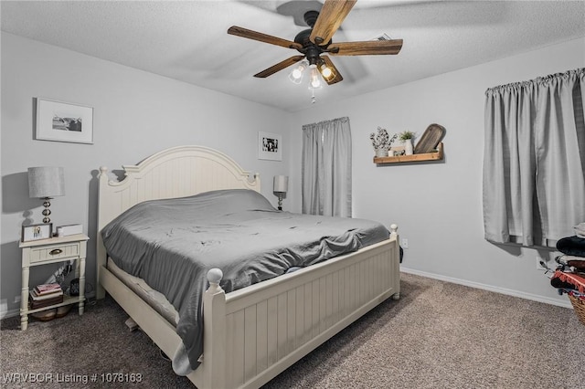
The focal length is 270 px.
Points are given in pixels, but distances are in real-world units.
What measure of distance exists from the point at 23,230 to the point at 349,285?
100 inches

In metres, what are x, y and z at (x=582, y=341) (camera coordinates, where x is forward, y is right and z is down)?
(1.87, 1.98, 1.00)

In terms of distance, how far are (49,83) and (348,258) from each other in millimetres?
3030

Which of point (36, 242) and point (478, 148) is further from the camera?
point (478, 148)

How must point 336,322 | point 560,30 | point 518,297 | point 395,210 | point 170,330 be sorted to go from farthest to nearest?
point 395,210 → point 518,297 → point 560,30 → point 336,322 → point 170,330

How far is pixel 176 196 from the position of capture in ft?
10.4

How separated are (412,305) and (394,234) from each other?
0.65 m

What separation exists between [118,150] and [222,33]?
1.63 m

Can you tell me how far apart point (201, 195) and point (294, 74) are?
1848 mm

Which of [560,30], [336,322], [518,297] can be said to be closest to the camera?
[336,322]

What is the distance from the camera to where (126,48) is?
2.56 metres

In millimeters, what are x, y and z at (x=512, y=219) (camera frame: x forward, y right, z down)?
(2670, 2144, 245)

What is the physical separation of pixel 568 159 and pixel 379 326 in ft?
7.09

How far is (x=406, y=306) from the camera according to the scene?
8.02 feet

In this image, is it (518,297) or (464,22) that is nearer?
(464,22)

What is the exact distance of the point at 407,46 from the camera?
249 centimetres

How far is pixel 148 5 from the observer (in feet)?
6.41

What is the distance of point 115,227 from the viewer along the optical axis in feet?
8.11

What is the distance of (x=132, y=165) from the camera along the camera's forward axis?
2.92m

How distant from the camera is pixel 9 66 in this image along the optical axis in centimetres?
230

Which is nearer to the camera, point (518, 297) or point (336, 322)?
point (336, 322)

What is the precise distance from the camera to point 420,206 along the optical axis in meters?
3.33

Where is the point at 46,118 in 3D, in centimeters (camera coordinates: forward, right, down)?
(244, -220, -68)
